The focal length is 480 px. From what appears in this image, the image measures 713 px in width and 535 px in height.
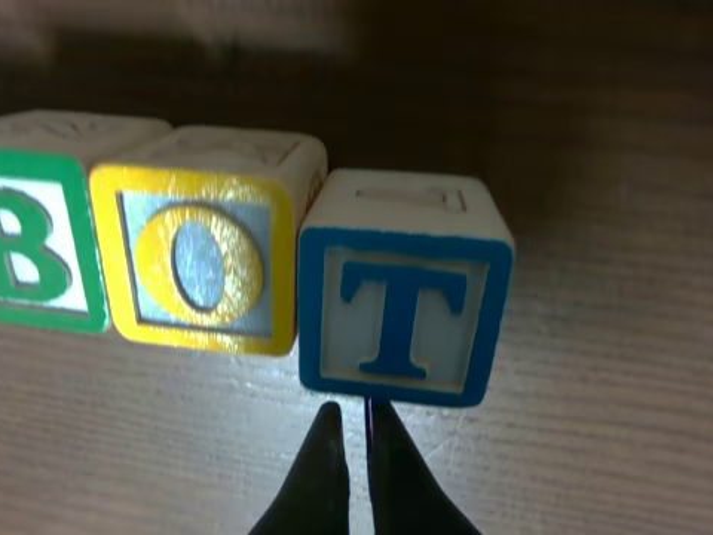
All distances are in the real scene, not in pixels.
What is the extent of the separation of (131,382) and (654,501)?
136mm

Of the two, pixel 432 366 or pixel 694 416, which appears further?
pixel 694 416

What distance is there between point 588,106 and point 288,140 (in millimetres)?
53

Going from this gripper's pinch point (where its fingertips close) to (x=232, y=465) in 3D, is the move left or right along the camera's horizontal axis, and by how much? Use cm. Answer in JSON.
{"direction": "left", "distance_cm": 3.1}

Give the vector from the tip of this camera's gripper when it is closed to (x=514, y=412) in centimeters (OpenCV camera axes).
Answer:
(4.0, 0.0, 1.9)

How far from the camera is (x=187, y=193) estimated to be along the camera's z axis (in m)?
0.066

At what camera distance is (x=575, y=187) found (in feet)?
0.298

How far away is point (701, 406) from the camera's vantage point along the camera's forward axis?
0.108 meters

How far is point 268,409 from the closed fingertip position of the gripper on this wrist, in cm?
3.3

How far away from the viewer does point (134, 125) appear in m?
0.086

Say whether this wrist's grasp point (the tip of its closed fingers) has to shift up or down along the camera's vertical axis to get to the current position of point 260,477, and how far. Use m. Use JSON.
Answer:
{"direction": "down", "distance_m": 0.024}

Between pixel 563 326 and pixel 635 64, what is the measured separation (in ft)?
0.169

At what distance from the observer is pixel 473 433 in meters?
0.118

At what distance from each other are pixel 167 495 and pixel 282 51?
126mm

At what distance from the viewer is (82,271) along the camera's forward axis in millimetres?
72

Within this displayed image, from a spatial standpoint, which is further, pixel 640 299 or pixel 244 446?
pixel 244 446

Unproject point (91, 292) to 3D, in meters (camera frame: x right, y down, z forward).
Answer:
(-0.042, 0.004, 0.074)

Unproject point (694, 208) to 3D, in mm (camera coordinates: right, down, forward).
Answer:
(63, -11, 90)

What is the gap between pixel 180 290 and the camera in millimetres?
72

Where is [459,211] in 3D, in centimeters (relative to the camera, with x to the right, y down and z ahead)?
(1.5, -0.8, 7.3)

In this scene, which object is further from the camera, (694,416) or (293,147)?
(694,416)

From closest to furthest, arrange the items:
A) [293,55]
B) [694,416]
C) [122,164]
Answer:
[122,164]
[293,55]
[694,416]

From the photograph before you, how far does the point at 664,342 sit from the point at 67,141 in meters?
0.119

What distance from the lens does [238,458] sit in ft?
0.427

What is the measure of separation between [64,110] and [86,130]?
0.067ft

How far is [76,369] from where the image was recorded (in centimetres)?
12.2

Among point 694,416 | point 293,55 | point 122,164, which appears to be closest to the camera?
point 122,164
